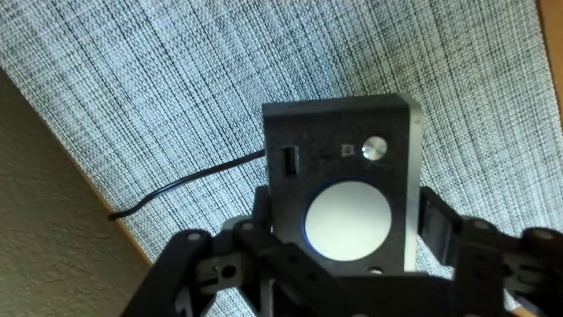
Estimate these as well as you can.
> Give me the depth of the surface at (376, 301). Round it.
0.08 m
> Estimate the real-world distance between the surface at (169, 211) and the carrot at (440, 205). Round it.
no carrot in this image
